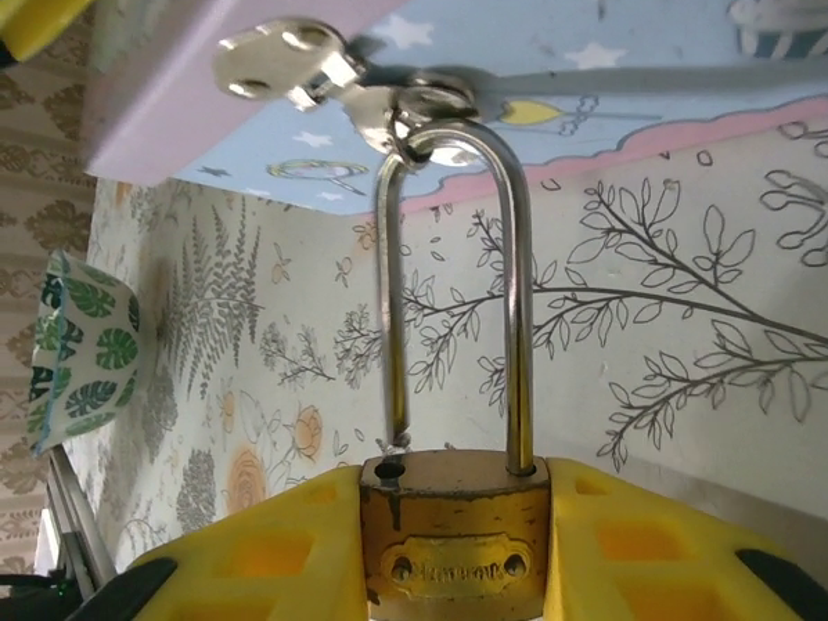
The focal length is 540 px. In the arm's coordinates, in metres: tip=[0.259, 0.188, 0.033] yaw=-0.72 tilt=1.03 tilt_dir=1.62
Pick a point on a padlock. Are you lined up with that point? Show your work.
Padlock: at (450, 551)
Going straight down, the gripper lands at: (454, 494)
Error right in the image ≈ 0.011 m
Error up in the image ≈ -0.006 m
Image right, in the arm's axes = (cos(yaw), sin(yaw)) = (cos(-0.72), sin(-0.72)) = (0.752, -0.659)
Image up, in the arm's axes = (-sin(yaw), cos(yaw)) = (0.659, 0.752)
Move = error right * image right + error up * image up = 0.011 * (0.752, -0.659) + (-0.006) * (0.659, 0.752) = (0.004, -0.012) m
Goal = tip + move = (0.259, 0.188) + (0.004, -0.012) = (0.263, 0.176) m
Distance to move = sqrt(0.004^2 + (-0.012)^2) = 0.013 m
Lined up (within 0.02 m)? 0.013 < 0.02, so yes
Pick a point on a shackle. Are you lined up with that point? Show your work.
Shackle: at (515, 304)
Going straight down, the gripper lands at: (454, 494)
Error right in the image ≈ 0.022 m
Error up in the image ≈ 0.029 m
Image right, in the arm's axes = (cos(yaw), sin(yaw)) = (cos(-0.72), sin(-0.72)) = (0.752, -0.659)
Image up, in the arm's axes = (-sin(yaw), cos(yaw)) = (0.659, 0.752)
Move = error right * image right + error up * image up = 0.022 * (0.752, -0.659) + 0.029 * (0.659, 0.752) = (0.036, 0.007) m
Goal = tip + move = (0.259, 0.188) + (0.036, 0.007) = (0.295, 0.195) m
Distance to move = sqrt(0.036^2 + 0.007^2) = 0.037 m
Lined up (within 0.02 m)? 0.037 >= 0.02, so no
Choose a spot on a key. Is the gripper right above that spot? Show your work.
Key: at (284, 61)
Going straight down, the gripper lands at: (454, 494)
Error right in the image ≈ 0.018 m (as if seen from straight overhead; perspective puts the point's pixel left of the landing spot)
Error up in the image ≈ 0.056 m
Image right, in the arm's axes = (cos(yaw), sin(yaw)) = (cos(-0.72), sin(-0.72)) = (0.752, -0.659)
Image up, in the arm's axes = (-sin(yaw), cos(yaw)) = (0.659, 0.752)
Move = error right * image right + error up * image up = 0.018 * (0.752, -0.659) + 0.056 * (0.659, 0.752) = (0.050, 0.030) m
Goal = tip + move = (0.259, 0.188) + (0.050, 0.030) = (0.309, 0.218) m
Distance to move = sqrt(0.050^2 + 0.030^2) = 0.058 m
Lined up (within 0.02 m)? 0.058 >= 0.02, so no
